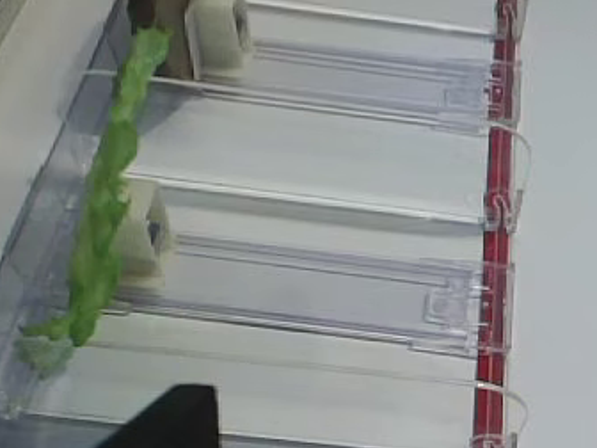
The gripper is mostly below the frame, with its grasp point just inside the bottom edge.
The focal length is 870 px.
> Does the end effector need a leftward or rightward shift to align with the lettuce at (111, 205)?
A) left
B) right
A
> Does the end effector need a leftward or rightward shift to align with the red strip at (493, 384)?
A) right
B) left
A
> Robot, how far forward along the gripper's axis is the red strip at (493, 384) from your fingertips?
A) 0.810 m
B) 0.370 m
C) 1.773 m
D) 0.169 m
D
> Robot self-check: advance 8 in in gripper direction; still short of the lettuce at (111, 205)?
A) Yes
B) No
B
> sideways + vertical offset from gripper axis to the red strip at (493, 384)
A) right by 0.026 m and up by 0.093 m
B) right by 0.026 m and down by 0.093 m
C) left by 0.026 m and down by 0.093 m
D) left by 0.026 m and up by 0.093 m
B
